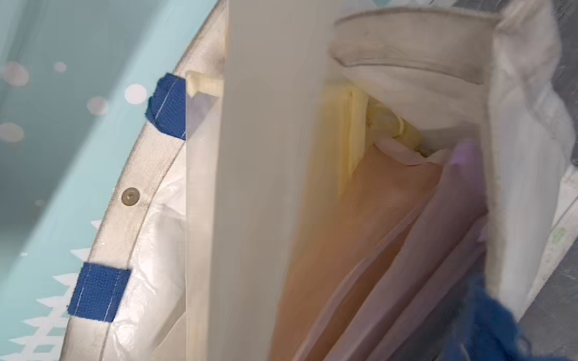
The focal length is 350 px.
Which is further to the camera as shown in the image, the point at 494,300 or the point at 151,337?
the point at 151,337

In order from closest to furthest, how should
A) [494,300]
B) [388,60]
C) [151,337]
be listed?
[494,300], [388,60], [151,337]

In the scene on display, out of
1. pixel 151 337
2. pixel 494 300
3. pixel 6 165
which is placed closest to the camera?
pixel 494 300

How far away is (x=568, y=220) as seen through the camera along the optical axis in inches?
11.27

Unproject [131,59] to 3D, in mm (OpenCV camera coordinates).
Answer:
(-142, -102, 297)

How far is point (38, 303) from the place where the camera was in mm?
462

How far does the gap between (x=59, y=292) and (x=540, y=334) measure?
0.550 metres

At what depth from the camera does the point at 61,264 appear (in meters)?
0.428

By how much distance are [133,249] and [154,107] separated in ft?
0.343

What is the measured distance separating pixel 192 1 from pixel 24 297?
451 mm

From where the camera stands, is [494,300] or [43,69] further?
[43,69]

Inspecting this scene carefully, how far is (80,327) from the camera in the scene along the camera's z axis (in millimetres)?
229

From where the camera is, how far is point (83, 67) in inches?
11.05

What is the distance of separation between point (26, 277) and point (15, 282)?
0.017 meters

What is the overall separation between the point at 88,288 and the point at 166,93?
146mm

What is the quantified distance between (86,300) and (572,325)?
334 millimetres

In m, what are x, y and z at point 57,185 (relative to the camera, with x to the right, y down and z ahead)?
(-0.256, 0.005, 0.345)

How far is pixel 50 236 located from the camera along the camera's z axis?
38.7 cm

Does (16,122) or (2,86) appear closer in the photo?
(2,86)

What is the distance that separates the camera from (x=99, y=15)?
0.860ft

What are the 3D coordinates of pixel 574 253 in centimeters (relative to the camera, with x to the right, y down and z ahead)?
(18.8, 4.7, 28.3)

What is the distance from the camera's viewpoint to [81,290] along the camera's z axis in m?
0.231

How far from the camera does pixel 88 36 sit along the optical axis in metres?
0.268
